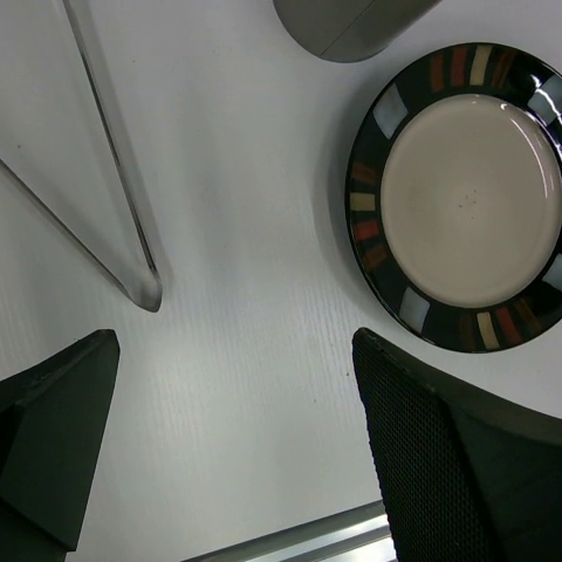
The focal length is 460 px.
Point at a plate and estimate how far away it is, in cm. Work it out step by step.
Location: (471, 198)
Opposite edges: (471, 43), (471, 351)
Span in the image = 351 − 43 = 308 px
Actual span ≈ 22.0 cm
Depth = focal length × actual span ÷ span in the image = 460 × 22.0 ÷ 308 = 32.9 cm
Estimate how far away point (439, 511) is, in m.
0.086
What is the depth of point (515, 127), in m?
0.346
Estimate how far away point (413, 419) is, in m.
0.099
